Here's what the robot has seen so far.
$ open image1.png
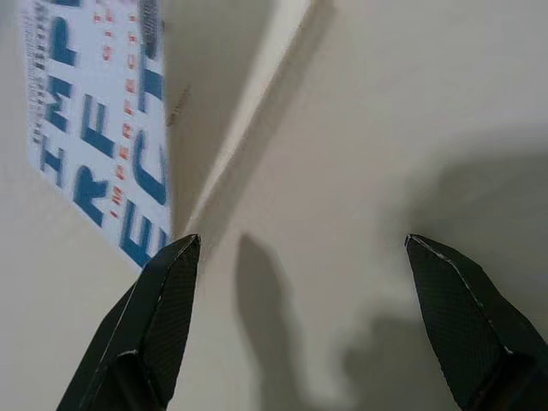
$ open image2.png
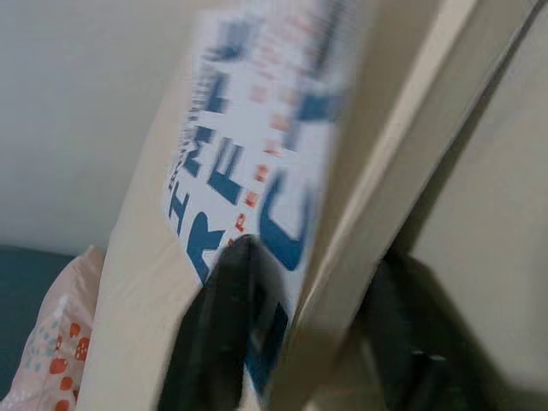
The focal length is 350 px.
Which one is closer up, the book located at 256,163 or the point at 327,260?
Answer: The point at 327,260
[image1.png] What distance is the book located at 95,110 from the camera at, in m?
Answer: 0.177 m
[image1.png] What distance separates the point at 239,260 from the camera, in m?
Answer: 0.144 m
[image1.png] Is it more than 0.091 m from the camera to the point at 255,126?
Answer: Yes
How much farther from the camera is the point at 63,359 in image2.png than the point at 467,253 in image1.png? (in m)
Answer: 0.600 m
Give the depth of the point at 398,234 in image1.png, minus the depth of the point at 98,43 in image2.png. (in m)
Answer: -0.757 m
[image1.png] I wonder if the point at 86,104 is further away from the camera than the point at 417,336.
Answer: Yes
